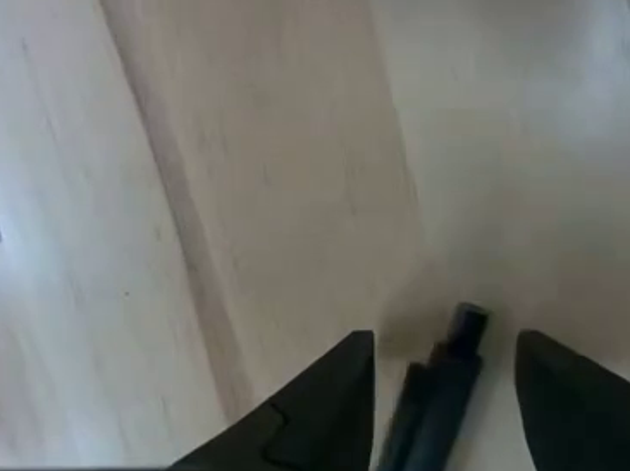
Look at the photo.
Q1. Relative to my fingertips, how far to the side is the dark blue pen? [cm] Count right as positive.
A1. -0.5

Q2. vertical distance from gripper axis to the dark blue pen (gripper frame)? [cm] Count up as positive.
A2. -0.6

